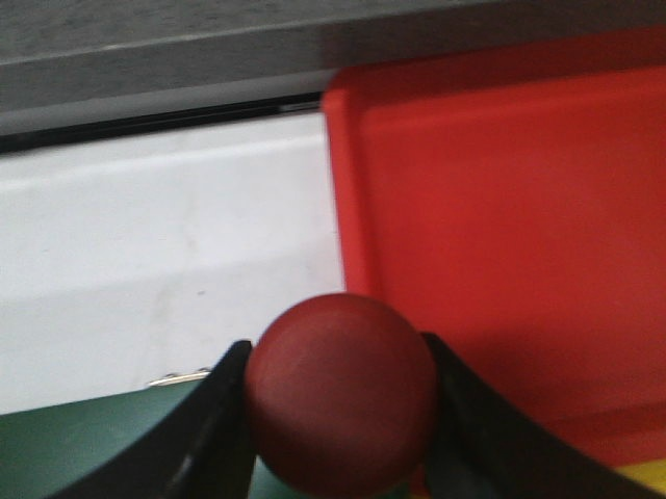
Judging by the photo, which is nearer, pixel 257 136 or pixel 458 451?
pixel 458 451

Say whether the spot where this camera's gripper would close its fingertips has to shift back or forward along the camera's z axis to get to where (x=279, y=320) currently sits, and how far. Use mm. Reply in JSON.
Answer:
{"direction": "back", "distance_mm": 19}

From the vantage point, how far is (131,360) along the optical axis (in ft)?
1.006

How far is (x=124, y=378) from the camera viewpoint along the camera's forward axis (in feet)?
0.994

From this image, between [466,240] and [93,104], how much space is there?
24.7 centimetres

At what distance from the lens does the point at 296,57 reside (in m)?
0.287

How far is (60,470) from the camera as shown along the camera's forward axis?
0.226 metres

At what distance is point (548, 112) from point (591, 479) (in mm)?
325

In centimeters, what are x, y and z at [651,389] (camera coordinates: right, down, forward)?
(17.6, 8.3, 28.3)

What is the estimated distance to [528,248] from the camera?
0.315m

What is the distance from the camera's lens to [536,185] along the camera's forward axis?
1.077 feet

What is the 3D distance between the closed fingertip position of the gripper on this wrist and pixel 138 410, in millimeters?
152

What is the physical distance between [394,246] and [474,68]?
4.89 inches

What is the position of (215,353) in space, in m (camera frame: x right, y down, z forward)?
(-0.068, 0.069, 0.306)

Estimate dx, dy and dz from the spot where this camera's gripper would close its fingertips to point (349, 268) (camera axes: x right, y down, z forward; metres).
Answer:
(0.008, -0.014, 0.170)

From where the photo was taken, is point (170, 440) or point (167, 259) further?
point (167, 259)

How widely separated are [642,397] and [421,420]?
0.834 feet

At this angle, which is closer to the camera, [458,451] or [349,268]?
[458,451]

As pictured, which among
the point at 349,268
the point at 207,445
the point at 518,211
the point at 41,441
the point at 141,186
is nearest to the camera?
the point at 207,445

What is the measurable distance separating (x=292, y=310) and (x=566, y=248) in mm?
263

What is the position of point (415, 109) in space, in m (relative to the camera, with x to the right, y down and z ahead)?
(0.058, -0.086, 0.346)

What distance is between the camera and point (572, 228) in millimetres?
318

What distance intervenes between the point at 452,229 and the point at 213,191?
6.20 inches

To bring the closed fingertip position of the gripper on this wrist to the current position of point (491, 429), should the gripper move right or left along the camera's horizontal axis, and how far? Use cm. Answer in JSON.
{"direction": "right", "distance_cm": 2.0}

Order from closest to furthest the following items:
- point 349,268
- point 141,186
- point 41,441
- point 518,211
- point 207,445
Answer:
point 207,445 → point 41,441 → point 349,268 → point 518,211 → point 141,186

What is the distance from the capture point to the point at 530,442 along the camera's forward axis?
7.1 centimetres

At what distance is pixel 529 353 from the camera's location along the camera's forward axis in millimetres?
293
